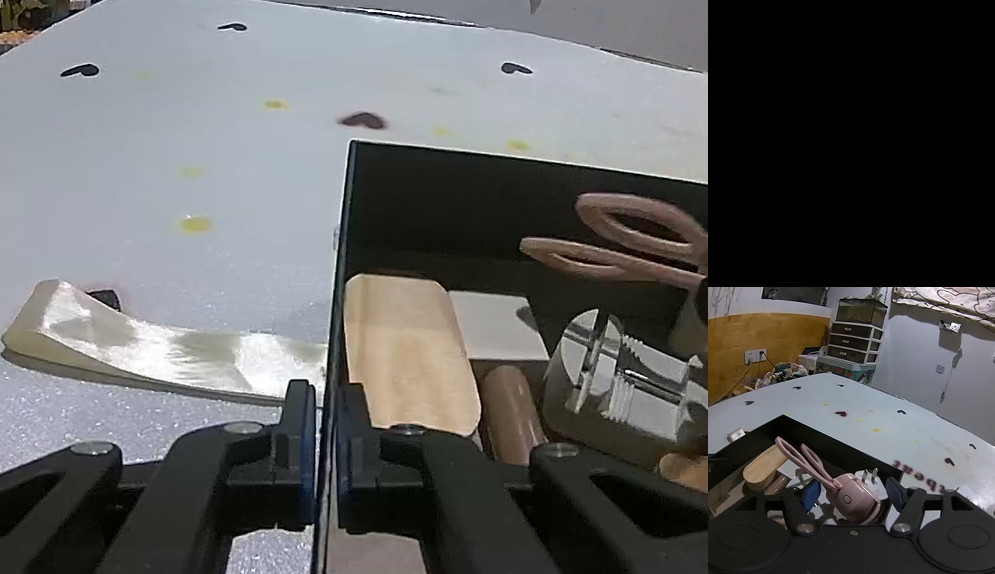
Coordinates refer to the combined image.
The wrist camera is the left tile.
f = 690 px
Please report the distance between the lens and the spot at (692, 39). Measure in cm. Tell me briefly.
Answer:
111.3 centimetres, roughly.
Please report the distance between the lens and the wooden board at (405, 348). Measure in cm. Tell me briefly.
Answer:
21.8 centimetres, roughly.
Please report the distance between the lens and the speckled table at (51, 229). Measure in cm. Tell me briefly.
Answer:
29.2 centimetres, roughly.
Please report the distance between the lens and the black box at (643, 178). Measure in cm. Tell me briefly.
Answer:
24.6 centimetres, roughly.
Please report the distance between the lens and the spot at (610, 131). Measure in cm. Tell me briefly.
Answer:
46.6 centimetres, roughly.
